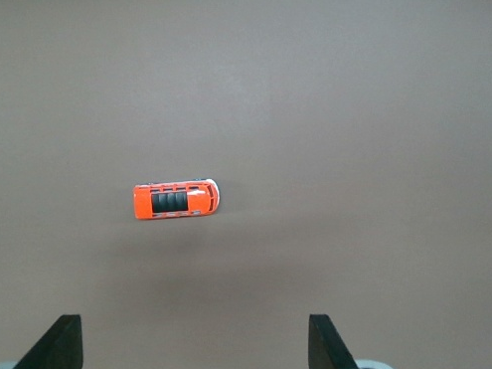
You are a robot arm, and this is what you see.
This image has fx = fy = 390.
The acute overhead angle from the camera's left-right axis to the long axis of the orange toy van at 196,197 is 3°.
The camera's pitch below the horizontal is 82°.
